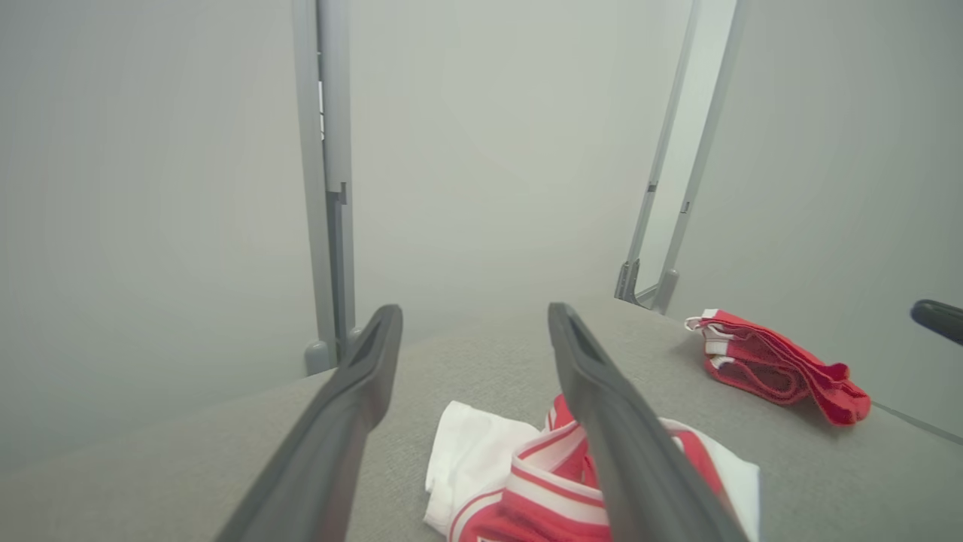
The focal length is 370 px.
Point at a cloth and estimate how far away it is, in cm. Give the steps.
Position in the image: (757, 362)
Endpoints: (764, 398), (788, 338)
Size in pixels = √((788 - 764)² + (398 - 338)²) = 65 px
Actual size ≈ 6.6 cm
Distance from the camera = focal length · actual size / size in pixels = 370 · 6.6 / 65 = 37.6 cm
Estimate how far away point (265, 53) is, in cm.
43.8
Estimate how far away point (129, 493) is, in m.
0.22
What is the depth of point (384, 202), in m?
0.62
